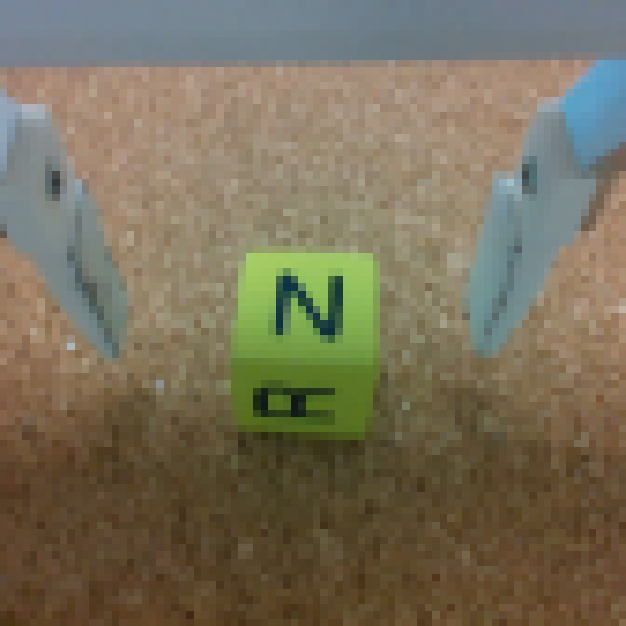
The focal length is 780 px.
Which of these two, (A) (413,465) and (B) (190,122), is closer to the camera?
(A) (413,465)

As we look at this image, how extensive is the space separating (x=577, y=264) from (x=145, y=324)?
0.430 feet

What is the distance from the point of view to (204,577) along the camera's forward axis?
0.181m

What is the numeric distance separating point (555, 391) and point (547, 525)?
3.9cm

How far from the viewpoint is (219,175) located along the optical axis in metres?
0.268

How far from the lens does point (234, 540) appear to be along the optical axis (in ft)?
0.610

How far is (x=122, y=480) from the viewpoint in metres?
0.196

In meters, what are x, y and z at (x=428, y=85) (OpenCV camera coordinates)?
(0.041, -0.087, 0.299)

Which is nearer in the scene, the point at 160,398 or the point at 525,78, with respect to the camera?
the point at 160,398

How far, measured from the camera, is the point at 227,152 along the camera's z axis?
275 millimetres

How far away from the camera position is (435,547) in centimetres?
18.5

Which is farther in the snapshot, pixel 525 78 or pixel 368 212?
pixel 525 78

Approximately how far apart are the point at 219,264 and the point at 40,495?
86 millimetres

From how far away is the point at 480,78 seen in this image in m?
0.301

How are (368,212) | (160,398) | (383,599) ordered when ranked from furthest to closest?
(368,212), (160,398), (383,599)

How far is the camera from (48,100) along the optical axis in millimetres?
295

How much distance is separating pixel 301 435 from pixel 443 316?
0.186 feet

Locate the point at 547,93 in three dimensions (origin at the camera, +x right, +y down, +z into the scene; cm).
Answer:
(8.5, -8.3, 29.5)

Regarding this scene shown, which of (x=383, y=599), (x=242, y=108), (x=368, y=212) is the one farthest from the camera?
(x=242, y=108)

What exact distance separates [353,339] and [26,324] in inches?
4.09

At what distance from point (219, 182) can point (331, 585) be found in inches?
5.60

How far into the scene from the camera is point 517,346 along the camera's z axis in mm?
221

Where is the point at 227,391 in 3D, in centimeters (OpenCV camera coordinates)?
(-2.5, 2.1, 21.3)
